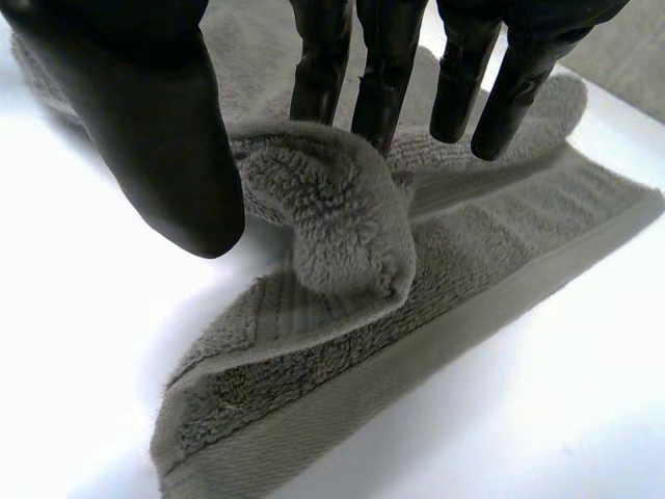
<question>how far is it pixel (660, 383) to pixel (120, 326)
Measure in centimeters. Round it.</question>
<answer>34 centimetres.</answer>
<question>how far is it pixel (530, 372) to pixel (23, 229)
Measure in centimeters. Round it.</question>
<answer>31 centimetres.</answer>
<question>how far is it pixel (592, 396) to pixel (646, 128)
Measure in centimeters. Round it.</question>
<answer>47 centimetres.</answer>
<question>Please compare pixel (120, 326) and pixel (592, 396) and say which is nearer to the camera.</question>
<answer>Pixel (120, 326).</answer>
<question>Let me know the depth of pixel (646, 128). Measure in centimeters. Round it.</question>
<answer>55 centimetres.</answer>
